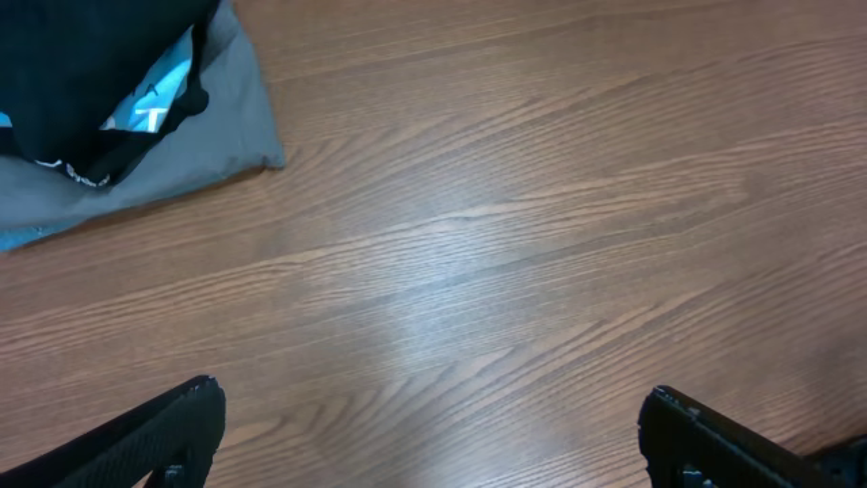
[request] Along the gripper's pointing direction, how far is the fingertip plane from the cloth at (224, 143)?
[reply] Something like 37.7 cm.
[request] Lateral offset direction of the cloth at (224, 143) relative to the TCP: left or right?
[reply] Left, as far as I can tell.
